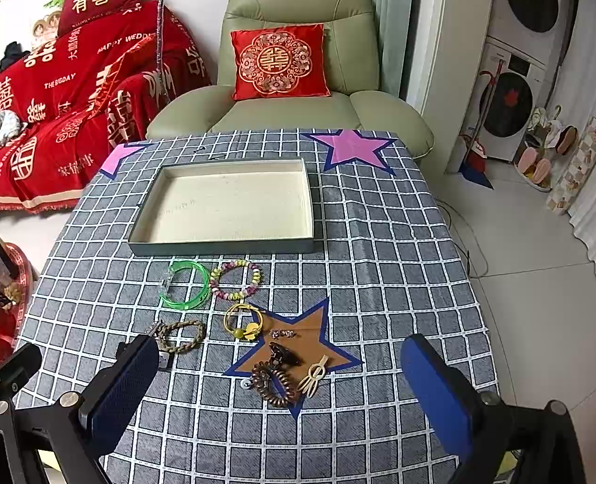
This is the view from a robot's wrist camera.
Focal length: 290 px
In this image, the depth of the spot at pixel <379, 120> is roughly 0.875 metres.
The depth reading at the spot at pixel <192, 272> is 0.402 metres.
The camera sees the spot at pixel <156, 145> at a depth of 0.645 metres.
